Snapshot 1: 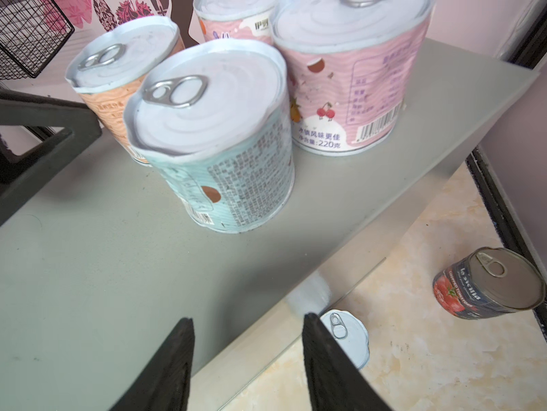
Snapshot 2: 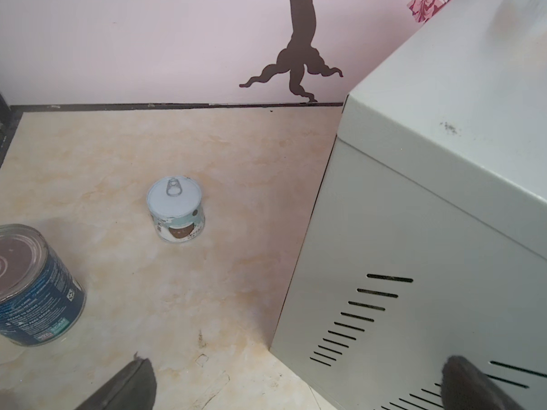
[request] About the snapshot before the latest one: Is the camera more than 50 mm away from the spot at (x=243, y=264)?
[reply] Yep.
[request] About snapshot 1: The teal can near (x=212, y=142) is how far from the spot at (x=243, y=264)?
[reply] 65 mm.
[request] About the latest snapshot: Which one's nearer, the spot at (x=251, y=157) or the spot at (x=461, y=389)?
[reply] The spot at (x=461, y=389).
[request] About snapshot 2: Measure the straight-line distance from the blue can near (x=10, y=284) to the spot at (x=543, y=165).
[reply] 412 mm.
